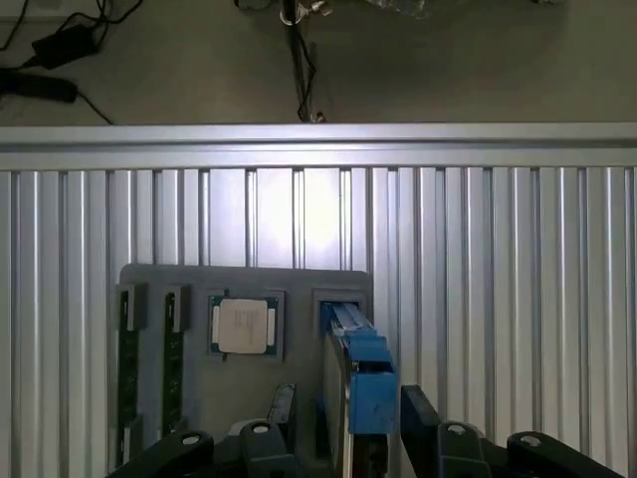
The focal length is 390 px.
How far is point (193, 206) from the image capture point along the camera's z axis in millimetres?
325

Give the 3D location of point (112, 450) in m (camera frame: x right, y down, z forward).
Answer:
(-0.154, 0.155, 0.291)

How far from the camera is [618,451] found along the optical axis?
321 millimetres

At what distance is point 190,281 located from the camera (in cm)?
31.5

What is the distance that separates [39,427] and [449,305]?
1.170ft

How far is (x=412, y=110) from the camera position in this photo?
1.146 m

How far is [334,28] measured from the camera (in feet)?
3.792

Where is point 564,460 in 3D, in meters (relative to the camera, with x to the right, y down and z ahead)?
(0.054, 0.047, 0.084)

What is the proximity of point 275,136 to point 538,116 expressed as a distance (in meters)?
1.113

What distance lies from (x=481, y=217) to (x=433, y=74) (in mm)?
975

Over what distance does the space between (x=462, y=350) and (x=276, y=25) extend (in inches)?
45.02

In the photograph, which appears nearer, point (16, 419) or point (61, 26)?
point (16, 419)

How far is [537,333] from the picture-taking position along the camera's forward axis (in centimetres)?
32.4

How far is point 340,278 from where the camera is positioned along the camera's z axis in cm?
31.5

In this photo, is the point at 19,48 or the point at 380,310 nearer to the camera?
the point at 380,310

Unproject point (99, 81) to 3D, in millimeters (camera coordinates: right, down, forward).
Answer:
(-654, -486, 1159)

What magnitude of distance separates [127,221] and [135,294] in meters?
0.067

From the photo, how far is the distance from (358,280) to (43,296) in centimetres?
26.4

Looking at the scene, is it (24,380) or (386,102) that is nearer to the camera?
(24,380)

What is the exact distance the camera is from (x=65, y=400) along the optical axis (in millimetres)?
324

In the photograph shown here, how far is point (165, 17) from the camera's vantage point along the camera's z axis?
3.812 ft
